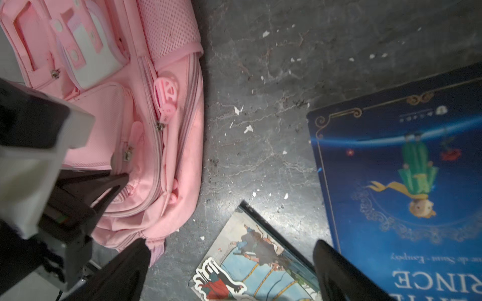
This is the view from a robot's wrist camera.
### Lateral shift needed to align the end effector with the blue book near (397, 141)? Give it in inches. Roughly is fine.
right by 5 in

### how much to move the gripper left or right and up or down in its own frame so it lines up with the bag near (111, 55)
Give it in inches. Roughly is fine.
left by 5 in and up by 4 in

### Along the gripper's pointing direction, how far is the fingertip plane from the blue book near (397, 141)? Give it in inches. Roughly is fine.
2 in

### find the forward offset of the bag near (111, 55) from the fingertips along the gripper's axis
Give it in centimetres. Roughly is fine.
16 cm

